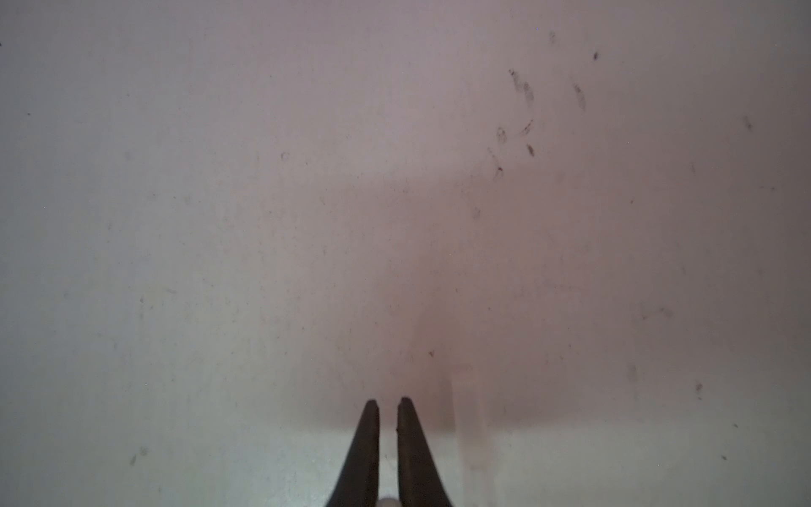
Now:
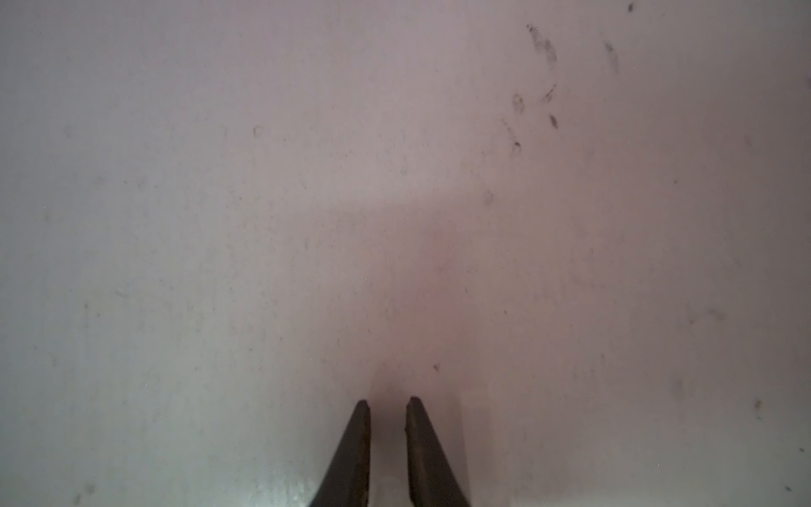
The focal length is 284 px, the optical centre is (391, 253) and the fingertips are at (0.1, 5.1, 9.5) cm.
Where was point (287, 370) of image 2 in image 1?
[308, 355]
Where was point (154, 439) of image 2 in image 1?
[197, 411]
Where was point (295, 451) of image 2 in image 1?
[314, 421]
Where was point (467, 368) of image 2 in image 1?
[457, 355]
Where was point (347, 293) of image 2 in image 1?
[358, 292]
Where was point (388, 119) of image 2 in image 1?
[393, 147]
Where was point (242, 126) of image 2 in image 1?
[271, 152]
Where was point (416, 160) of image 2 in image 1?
[415, 181]
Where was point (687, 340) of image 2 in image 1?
[640, 333]
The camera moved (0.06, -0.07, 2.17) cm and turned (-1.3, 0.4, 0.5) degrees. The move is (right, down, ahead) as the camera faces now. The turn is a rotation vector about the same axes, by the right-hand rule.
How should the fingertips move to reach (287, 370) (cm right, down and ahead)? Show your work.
In image 1: (308, 355)
Lens distortion: small
Without the rotation = (308, 355) rotated by (1.3, -0.4, -0.5) degrees = (307, 349)
Disparity in y = 349 - 370 = -21 px
Pixels from centre = 349 - 253 = 96 px
Depth = (focal length × move down - pixels from centre × move ahead) / disparity = (284 × (-0.07) - 96 × 2.17) / (-21) = (-19.88 - 208.32) / (-21) = -228.2 / (-21) = 10.9 cm
Right of the camera ≈ -4.0 cm
Down from the camera ≈ 4.2 cm
Offset = (right, down, depth) - fingertips = (-4.0, 4.2, 10.9) - (0.1, 5.1, 9.5) = (-4.1, -0.9, 1.4) cm
Is that point where the fingertips would close? no
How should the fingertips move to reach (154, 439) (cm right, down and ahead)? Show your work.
In image 1: (197, 411)
Lens distortion: small
Without the rotation = (197, 411) rotated by (1.3, -0.4, -0.5) degrees = (198, 405)
Disparity in x = 198 - 154 = 44 px
Pixels from centre = 198 - 391 = -193 px
Depth = (focal length × move right - pixels from centre × move ahead) / disparity = (284 × 0.06 - (-193) × 2.17) / 44 = (17.04 - (-418.81)) / 44 = 435.85 / 44 = 9.9 cm
Right of the camera ≈ -8.3 cm
Down from the camera ≈ 6.1 cm
Offset = (right, down, depth) - fingertips = (-8.3, 6.1, 9.9) - (0.1, 5.1, 9.5) = (-8.4, 1.0, 0.4) cm
Is that point where the fingertips would close? no
